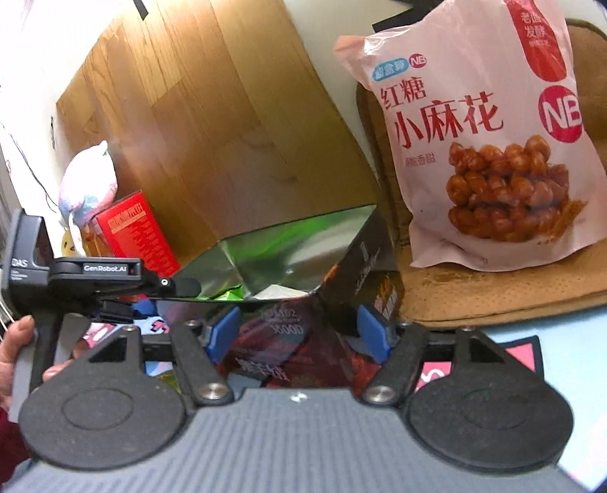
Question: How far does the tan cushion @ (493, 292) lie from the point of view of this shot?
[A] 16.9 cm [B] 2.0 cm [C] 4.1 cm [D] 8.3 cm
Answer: A

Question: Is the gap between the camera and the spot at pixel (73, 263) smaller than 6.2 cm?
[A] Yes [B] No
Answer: B

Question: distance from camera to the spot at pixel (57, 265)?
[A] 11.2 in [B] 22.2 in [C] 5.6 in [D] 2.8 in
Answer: C

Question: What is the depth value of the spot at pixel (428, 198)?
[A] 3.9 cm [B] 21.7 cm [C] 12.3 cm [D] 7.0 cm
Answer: B

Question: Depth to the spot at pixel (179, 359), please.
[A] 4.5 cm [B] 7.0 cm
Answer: B

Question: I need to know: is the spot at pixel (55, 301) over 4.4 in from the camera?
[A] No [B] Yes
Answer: B

